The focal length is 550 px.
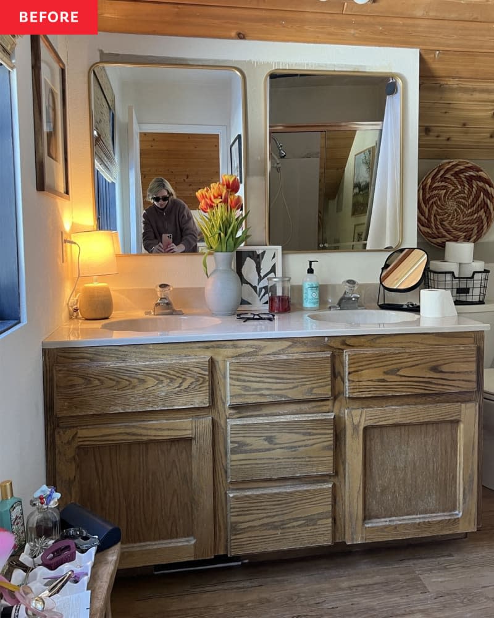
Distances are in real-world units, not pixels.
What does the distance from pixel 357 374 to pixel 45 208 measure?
1117 millimetres

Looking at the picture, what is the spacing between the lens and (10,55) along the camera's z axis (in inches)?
51.6

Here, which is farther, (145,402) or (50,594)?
(145,402)

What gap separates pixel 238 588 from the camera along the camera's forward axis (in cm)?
176

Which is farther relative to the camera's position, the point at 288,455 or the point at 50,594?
the point at 288,455

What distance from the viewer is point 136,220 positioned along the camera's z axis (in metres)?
2.20

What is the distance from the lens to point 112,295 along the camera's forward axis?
2197 millimetres

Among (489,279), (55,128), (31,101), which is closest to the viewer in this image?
(31,101)

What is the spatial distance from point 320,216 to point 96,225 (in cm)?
94

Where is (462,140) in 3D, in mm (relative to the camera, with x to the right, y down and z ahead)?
(1083, -847, 2744)

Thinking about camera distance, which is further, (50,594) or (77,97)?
(77,97)

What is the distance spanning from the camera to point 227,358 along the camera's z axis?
5.65ft

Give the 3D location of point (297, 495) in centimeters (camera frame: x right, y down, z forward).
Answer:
(17, 61, 179)

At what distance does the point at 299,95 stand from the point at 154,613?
196 centimetres

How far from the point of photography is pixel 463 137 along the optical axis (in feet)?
8.95

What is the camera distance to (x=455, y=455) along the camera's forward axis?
1901mm

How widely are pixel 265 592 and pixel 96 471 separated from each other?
0.66 metres

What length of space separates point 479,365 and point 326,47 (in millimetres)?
1419

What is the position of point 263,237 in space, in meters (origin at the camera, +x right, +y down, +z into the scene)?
(0.07, -0.30, 2.32)

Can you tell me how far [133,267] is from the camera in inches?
88.3

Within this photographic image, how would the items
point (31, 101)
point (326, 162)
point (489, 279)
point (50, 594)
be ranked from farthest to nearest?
point (489, 279), point (326, 162), point (31, 101), point (50, 594)

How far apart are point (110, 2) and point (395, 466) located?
1963 mm

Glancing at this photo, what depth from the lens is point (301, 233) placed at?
7.68ft
